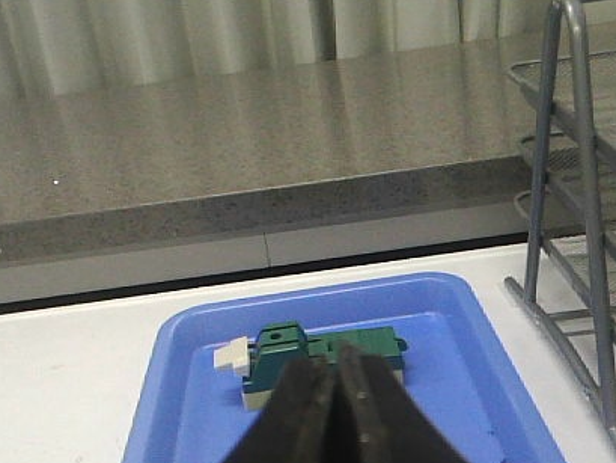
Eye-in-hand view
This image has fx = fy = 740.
**In terms of depth, which comes first from the camera: the spot at (113, 275) or the spot at (142, 456)?**
the spot at (142, 456)

**which is deeper the spot at (381, 252) or the spot at (285, 318)**
the spot at (381, 252)

**Tell me how far into the scene the spot at (160, 376) sits, measured from the camera.**
0.563 metres

